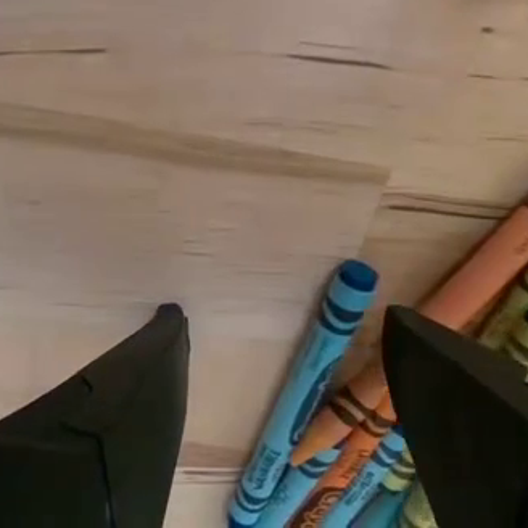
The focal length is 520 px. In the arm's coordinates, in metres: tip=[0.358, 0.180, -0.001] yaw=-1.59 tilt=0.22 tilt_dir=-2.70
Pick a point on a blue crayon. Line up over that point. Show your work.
Blue crayon: at (351, 288)
Going straight down, the gripper lands at: (288, 306)
Offset right in the image ≈ 0.013 m
Offset up in the image ≈ 0.006 m
Image right, in the arm's axes = (cos(yaw), sin(yaw)) = (cos(-1.59), sin(-1.59)) = (-0.019, -1.000)
Image up, in the arm's axes = (-sin(yaw), cos(yaw)) = (1.000, -0.019)
Move = offset right * image right + offset up * image up = 0.013 * (-0.019, -1.000) + 0.006 * (1.000, -0.019) = (0.006, -0.013) m
New position = tip + move = (0.358, 0.180) + (0.006, -0.013) = (0.364, 0.167) m
Distance to move = sqrt(0.006^2 + (-0.013)^2) = 0.014 m
Already lined up (within 0.02 m)? 0.014 < 0.02, so yes
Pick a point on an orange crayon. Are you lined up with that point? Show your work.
Orange crayon: at (369, 432)
Going straight down, the gripper lands at: (288, 306)
Offset right in the image ≈ 0.022 m
Offset up in the image ≈ -0.037 m
Image right, in the arm's axes = (cos(yaw), sin(yaw)) = (cos(-1.59), sin(-1.59)) = (-0.019, -1.000)
Image up, in the arm's axes = (-sin(yaw), cos(yaw)) = (1.000, -0.019)
Move = offset right * image right + offset up * image up = 0.022 * (-0.019, -1.000) + (-0.037) * (1.000, -0.019) = (-0.037, -0.021) m
New position = tip + move = (0.358, 0.180) + (-0.037, -0.021) = (0.321, 0.159) m
Distance to move = sqrt((-0.037)^2 + (-0.021)^2) = 0.043 m
Lined up (within 0.02 m)? 0.043 >= 0.02, so no
